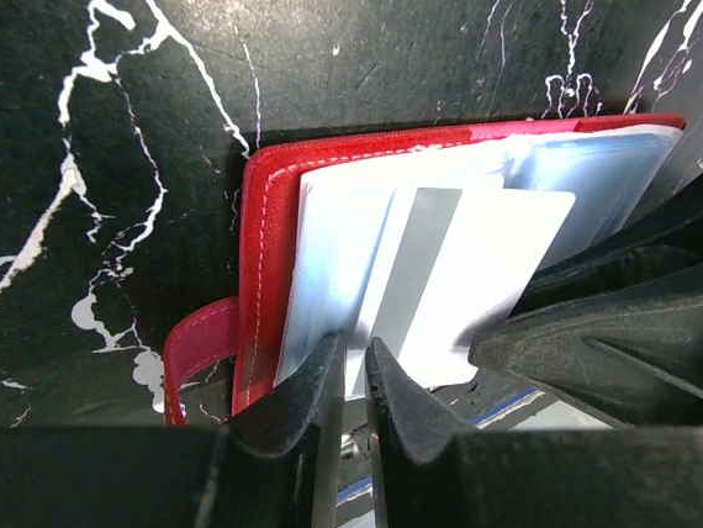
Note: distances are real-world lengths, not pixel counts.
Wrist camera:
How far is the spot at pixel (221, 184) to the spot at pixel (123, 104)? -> 0.024 meters
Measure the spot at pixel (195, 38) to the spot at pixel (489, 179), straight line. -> 0.081 meters
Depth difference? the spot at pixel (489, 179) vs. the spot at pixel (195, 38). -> 0.050 meters
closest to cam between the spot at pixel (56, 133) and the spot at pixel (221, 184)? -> the spot at pixel (56, 133)
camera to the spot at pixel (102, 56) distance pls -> 0.073 meters
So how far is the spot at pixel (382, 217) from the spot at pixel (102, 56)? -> 0.065 meters
